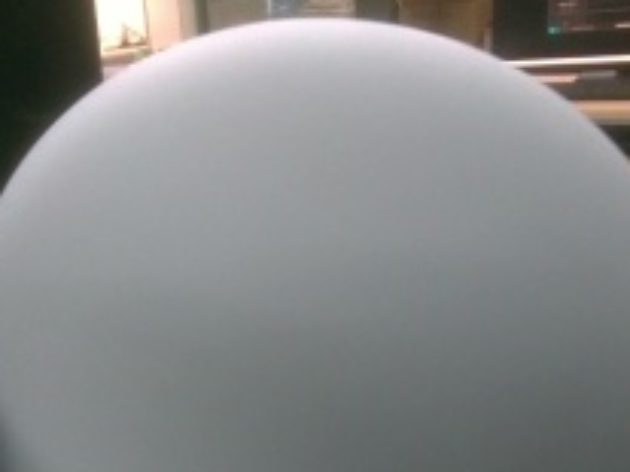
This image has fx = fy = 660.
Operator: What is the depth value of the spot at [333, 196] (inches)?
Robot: around 2.5 inches
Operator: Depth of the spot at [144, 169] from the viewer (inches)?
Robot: around 2.5 inches
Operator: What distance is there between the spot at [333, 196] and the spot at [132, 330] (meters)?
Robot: around 0.023 meters
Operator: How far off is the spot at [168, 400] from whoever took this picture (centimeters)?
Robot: around 6.0 centimeters
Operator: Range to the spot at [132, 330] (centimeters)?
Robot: around 6.1 centimeters
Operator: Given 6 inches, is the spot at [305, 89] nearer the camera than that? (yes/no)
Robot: yes
